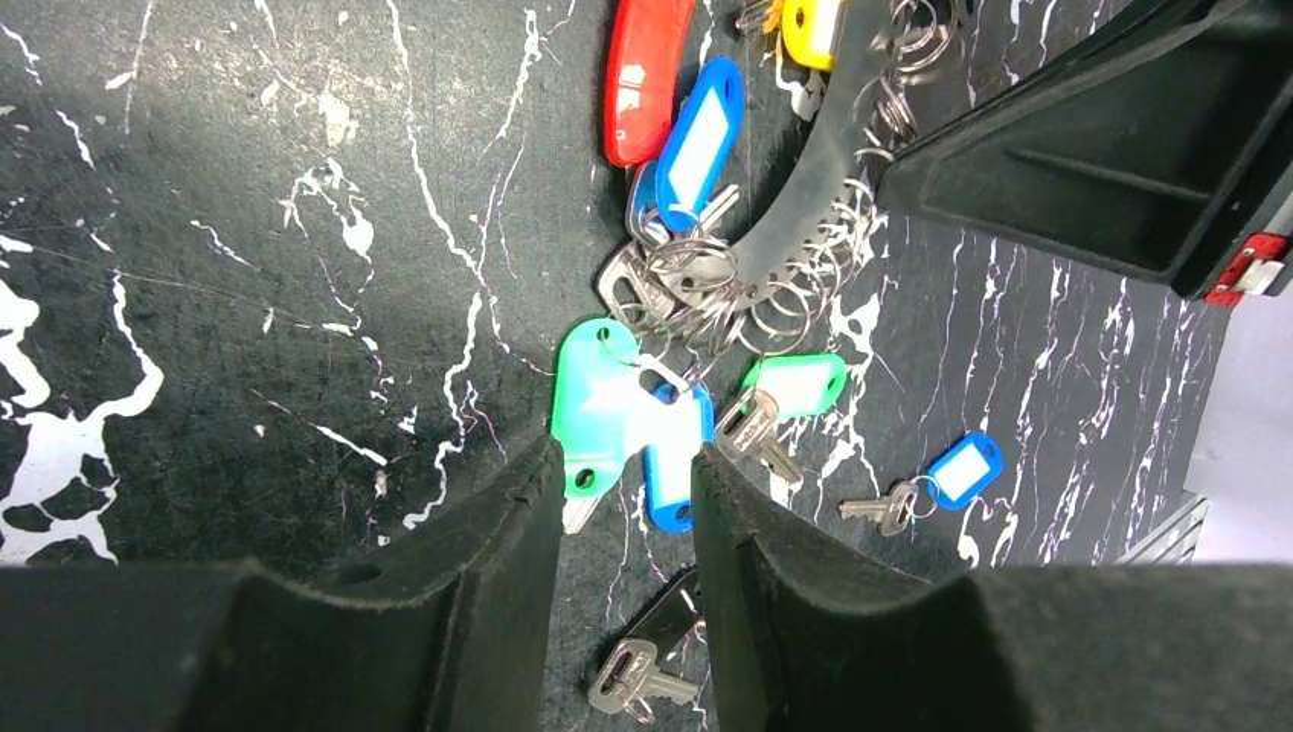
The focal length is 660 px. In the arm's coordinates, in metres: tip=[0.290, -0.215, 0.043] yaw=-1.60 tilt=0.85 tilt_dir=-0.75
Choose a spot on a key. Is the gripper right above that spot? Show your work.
Key: pixel (886, 510)
Spot straight below the gripper: (564, 419)
Offset right in the picture ≈ 0.154 m
Offset up in the picture ≈ -0.074 m
Picture right, in the arm's axes = (cos(yaw), sin(yaw)) = (cos(-1.60), sin(-1.60)) = (-0.029, -1.000)
Picture up, in the arm's axes = (-sin(yaw), cos(yaw)) = (1.000, -0.029)
Move = offset right × picture right + offset up × picture up = 0.154 × (-0.029, -1.000) + (-0.074) × (1.000, -0.029) = (-0.078, -0.152) m
Goal = tip + move = (0.290, -0.215) + (-0.078, -0.152) = (0.212, -0.367) m
Distance to move = √((-0.078)² + (-0.152)²) = 0.171 m
Lined up (within 0.02 m)? 0.171 ≥ 0.02, so no
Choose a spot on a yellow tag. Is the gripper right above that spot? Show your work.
Yellow tag: pixel (814, 34)
Spot straight below the gripper: (564, 419)
Offset right in the picture ≈ 0.077 m
Offset up in the picture ≈ 0.097 m
Picture right, in the arm's axes = (cos(yaw), sin(yaw)) = (cos(-1.60), sin(-1.60)) = (-0.029, -1.000)
Picture up, in the arm's axes = (-sin(yaw), cos(yaw)) = (1.000, -0.029)
Move = offset right × picture right + offset up × picture up = 0.077 × (-0.029, -1.000) + 0.097 × (1.000, -0.029) = (0.095, -0.080) m
Goal = tip + move = (0.290, -0.215) + (0.095, -0.080) = (0.385, -0.295) m
Distance to move = √(0.095² + (-0.080)²) = 0.124 m
Lined up (within 0.02 m)? 0.124 ≥ 0.02, so no
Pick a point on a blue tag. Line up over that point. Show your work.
Blue tag: pixel (702, 136)
Spot straight below the gripper: (564, 419)
Offset right in the picture ≈ 0.036 m
Offset up in the picture ≈ 0.069 m
Picture right, in the arm's axes = (cos(yaw), sin(yaw)) = (cos(-1.60), sin(-1.60)) = (-0.029, -1.000)
Picture up, in the arm's axes = (-sin(yaw), cos(yaw)) = (1.000, -0.029)
Move = offset right × picture right + offset up × picture up = 0.036 × (-0.029, -1.000) + 0.069 × (1.000, -0.029) = (0.068, -0.038) m
Goal = tip + move = (0.290, -0.215) + (0.068, -0.038) = (0.358, -0.253) m
Distance to move = √(0.068² + (-0.038)²) = 0.078 m
Lined up already (within 0.02 m)? 0.078 ≥ 0.02, so no
